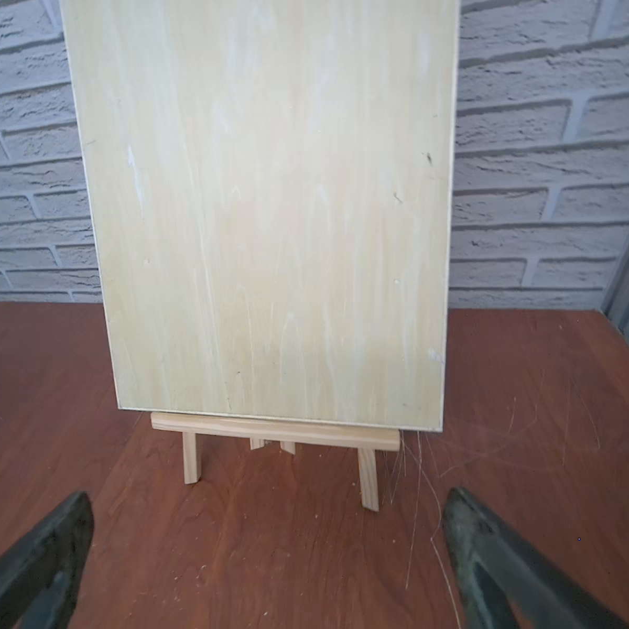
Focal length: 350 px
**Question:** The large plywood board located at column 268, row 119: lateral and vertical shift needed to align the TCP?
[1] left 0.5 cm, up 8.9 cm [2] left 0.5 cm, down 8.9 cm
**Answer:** 1

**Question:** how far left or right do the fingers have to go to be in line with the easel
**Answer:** Left 1.1 cm.

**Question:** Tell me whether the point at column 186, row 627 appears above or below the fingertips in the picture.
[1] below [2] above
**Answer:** 1

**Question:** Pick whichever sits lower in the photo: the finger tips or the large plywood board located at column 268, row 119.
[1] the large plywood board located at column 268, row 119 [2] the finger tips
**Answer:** 2

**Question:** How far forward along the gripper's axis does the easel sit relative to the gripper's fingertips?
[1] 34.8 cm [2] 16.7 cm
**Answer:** 2

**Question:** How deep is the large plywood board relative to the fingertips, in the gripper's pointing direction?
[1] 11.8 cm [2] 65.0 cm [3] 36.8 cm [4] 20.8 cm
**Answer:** 4

